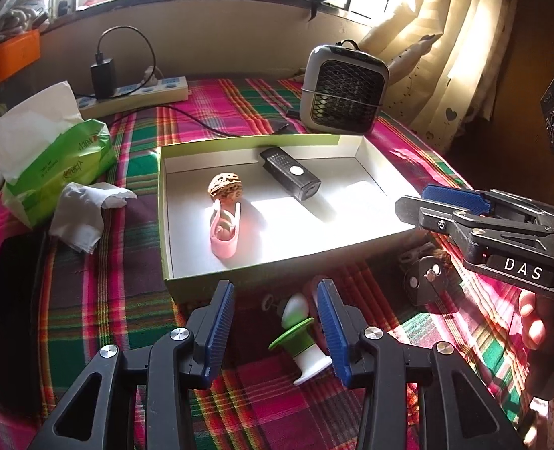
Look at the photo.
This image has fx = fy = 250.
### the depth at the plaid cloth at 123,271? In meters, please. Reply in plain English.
From the viewpoint of this photo, the plaid cloth at 123,271 is 0.161 m away.

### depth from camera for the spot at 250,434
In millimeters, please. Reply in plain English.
The spot at 250,434 is at a depth of 108 mm.

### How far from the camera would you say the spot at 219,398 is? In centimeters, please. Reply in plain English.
Seen from the camera, the spot at 219,398 lies at a depth of 12.1 cm.

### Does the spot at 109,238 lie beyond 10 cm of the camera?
Yes

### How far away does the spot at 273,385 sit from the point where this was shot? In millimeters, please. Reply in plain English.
The spot at 273,385 lies at roughly 132 mm from the camera.

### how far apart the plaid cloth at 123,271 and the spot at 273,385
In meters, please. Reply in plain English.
Measured point to point, the plaid cloth at 123,271 and the spot at 273,385 are 0.136 m apart.

